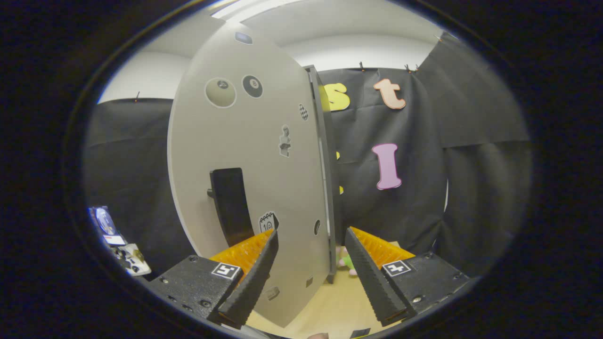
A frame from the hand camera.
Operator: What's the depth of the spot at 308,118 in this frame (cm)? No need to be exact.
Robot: 39
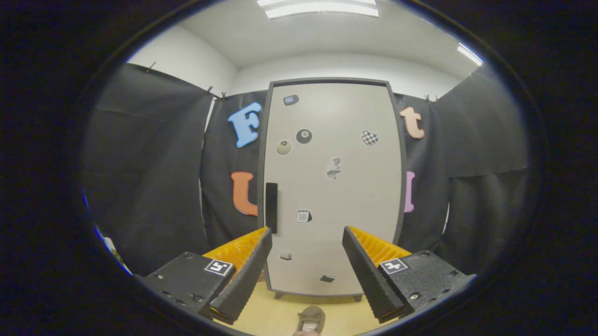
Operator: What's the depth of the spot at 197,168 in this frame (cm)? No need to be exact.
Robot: 96
